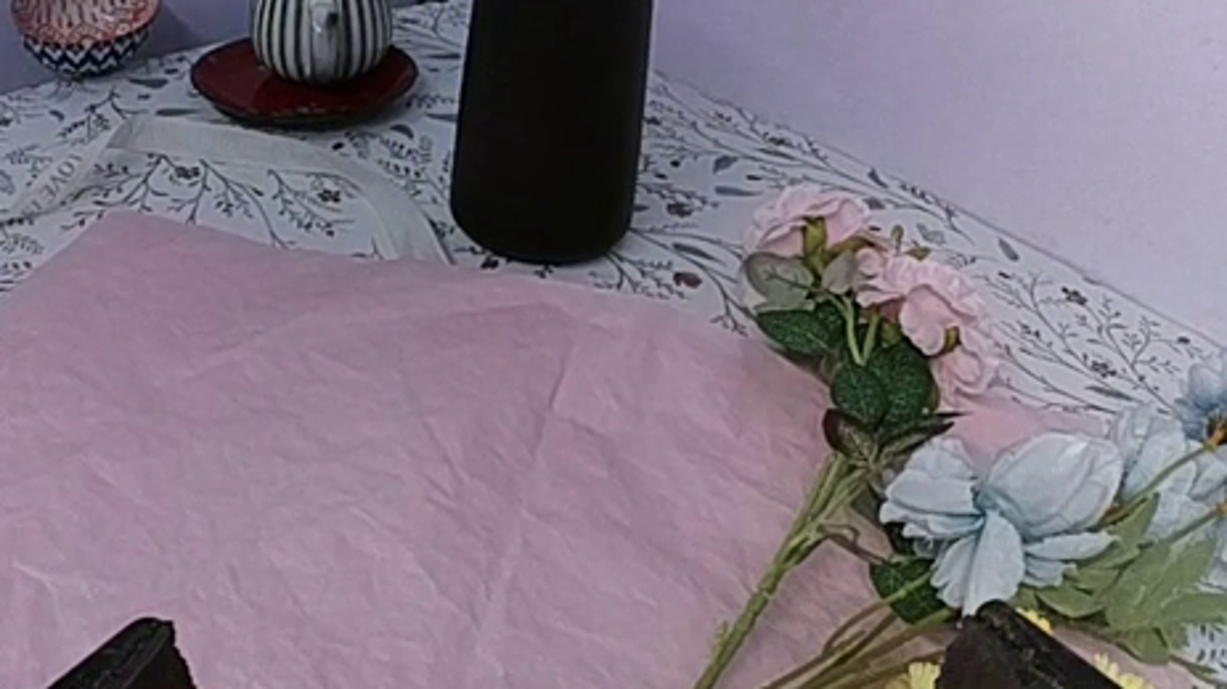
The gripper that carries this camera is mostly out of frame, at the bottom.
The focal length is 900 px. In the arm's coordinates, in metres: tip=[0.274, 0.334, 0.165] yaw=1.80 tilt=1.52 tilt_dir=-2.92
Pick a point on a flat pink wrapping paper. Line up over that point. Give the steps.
Flat pink wrapping paper: pixel (237, 457)
Where the gripper would land: below the image
Error right in the image ≈ -0.105 m
Error up in the image ≈ 0.178 m
Image right, in the arm's axes = (cos(yaw), sin(yaw)) = (cos(1.80), sin(1.80)) = (-0.227, 0.974)
Image up, in the arm's axes = (-sin(yaw), cos(yaw)) = (-0.974, -0.227)
Move = error right × image right + error up × image up = -0.105 × (-0.227, 0.974) + 0.178 × (-0.974, -0.227) = (-0.150, -0.143) m
Goal = tip + move = (0.274, 0.334) + (-0.150, -0.143) = (0.124, 0.191) m
Length of the move = √((-0.150)² + (-0.143)²) = 0.207 m
Lined up to begin with (within 0.02 m)? 0.207 ≥ 0.02, so no
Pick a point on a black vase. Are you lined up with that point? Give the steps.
Black vase: pixel (555, 30)
Where the gripper would land: below the image
Error right in the image ≈ 0.004 m
Error up in the image ≈ 0.335 m
Image right, in the arm's axes = (cos(yaw), sin(yaw)) = (cos(1.80), sin(1.80)) = (-0.227, 0.974)
Image up, in the arm's axes = (-sin(yaw), cos(yaw)) = (-0.974, -0.227)
Move = error right × image right + error up × image up = 0.004 × (-0.227, 0.974) + 0.335 × (-0.974, -0.227) = (-0.327, -0.072) m
Goal = tip + move = (0.274, 0.334) + (-0.327, -0.072) = (-0.053, 0.262) m
Length of the move = √((-0.327)² + (-0.072)²) = 0.335 m
Lined up (within 0.02 m)? 0.335 ≥ 0.02, so no
